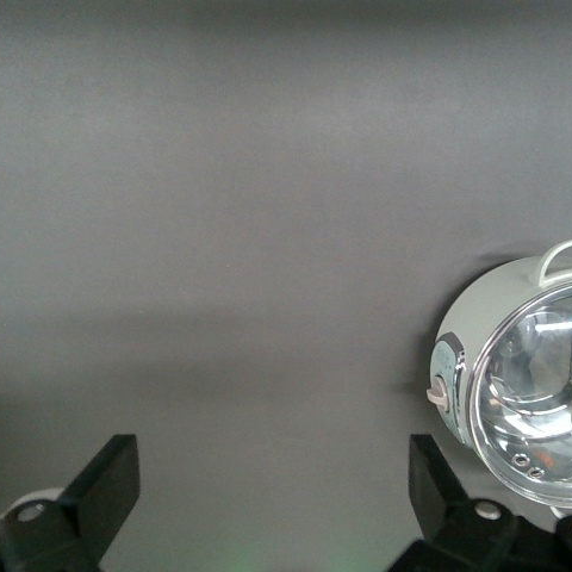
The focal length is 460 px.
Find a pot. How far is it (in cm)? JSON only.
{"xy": [559, 389], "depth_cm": 55.1}
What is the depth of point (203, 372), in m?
0.58
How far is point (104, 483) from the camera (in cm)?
12.7
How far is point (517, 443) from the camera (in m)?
0.52
